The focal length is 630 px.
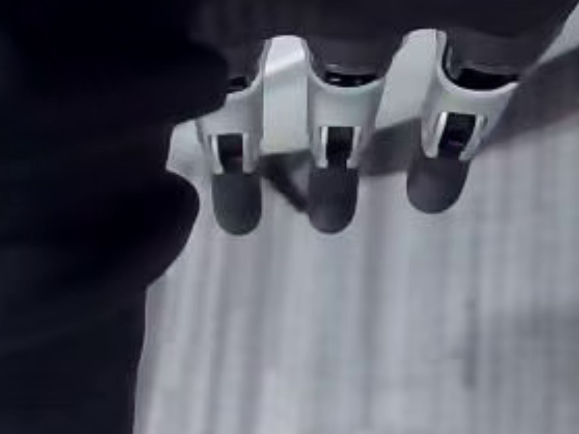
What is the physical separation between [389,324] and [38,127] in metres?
0.73

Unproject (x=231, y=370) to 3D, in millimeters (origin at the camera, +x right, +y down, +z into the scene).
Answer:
(-83, 218, 879)

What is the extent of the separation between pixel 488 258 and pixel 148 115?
2.271 feet

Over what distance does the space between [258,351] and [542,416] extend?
39.1 cm

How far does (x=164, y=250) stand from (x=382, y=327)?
2.345 ft

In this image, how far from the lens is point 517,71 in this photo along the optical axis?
95 mm

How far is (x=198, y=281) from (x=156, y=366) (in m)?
0.16

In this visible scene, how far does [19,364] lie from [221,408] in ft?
2.82

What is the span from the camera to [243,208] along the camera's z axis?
0.445 feet

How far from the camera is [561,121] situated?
0.71 metres

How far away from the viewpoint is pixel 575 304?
0.62 metres

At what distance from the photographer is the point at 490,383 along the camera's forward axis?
25.25 inches

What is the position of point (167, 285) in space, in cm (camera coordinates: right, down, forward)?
(-20.7, 11.3, 105.6)

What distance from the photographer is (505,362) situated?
0.64 metres

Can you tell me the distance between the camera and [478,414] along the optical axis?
0.64 metres

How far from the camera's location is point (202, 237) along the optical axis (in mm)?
1038

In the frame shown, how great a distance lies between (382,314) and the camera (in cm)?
75.5

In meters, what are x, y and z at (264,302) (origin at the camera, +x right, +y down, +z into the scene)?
(-0.035, 0.119, 0.889)
